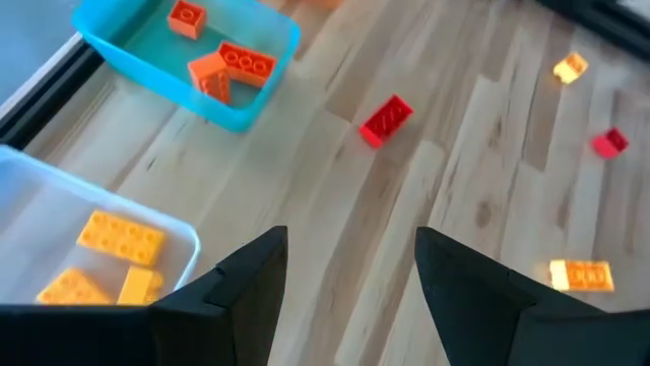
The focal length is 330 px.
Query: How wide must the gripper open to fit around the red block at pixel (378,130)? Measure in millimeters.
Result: 33 mm, roughly.
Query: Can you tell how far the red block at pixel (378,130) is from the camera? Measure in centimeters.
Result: It's 38.5 cm away.
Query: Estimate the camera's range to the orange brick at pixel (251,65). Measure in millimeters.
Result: 370 mm.
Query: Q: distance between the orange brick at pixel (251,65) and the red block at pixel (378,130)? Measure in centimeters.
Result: About 16.2 cm, straight-line.
